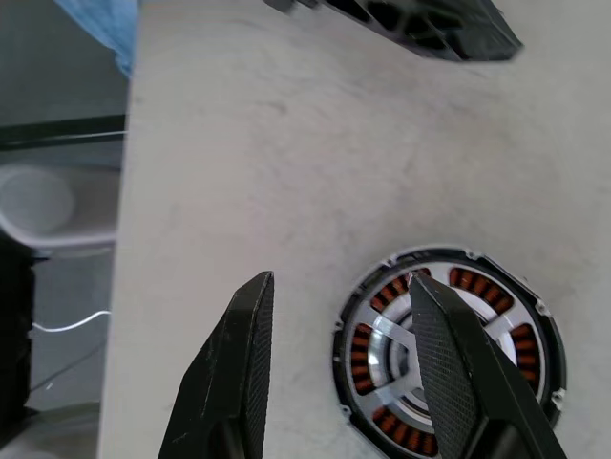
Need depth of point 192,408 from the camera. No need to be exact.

6 centimetres.

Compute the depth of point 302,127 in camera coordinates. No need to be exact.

21 centimetres.

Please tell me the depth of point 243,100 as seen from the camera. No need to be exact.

21 centimetres.

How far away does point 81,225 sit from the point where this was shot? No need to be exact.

37 centimetres.

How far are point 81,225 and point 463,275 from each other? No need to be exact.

36 centimetres.

